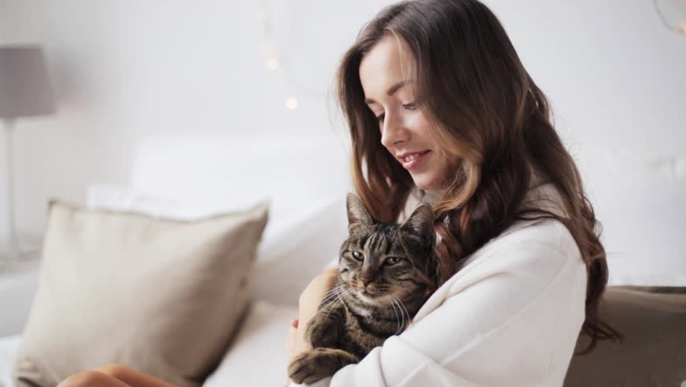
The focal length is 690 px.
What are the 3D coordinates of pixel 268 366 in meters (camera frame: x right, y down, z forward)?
(-0.17, 0.41, 1.62)

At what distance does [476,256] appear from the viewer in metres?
1.08

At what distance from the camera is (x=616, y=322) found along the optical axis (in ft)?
3.94

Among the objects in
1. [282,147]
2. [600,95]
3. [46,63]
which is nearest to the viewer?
[600,95]

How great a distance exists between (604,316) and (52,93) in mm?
2275

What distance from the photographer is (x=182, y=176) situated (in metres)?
2.29

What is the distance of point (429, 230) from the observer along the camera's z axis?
107 cm

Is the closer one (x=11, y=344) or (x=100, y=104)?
(x=11, y=344)

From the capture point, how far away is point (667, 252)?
1.43 m

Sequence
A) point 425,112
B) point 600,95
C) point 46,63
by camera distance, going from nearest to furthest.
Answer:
1. point 425,112
2. point 600,95
3. point 46,63

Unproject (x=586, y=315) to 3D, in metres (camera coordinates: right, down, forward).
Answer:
(0.43, 0.22, 1.21)

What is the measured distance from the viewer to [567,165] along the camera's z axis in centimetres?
116

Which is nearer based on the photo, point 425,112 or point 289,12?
point 425,112

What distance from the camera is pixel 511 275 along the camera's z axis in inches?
38.7

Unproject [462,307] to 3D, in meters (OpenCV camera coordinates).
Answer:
(0.17, 0.16, 0.98)

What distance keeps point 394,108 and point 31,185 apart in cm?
241

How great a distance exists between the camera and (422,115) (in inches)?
44.1

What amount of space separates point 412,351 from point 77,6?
2364mm

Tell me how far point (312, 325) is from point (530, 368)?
1.12ft

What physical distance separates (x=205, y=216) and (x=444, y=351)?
3.94 feet

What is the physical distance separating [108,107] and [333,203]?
1315 millimetres

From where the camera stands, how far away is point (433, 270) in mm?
1103
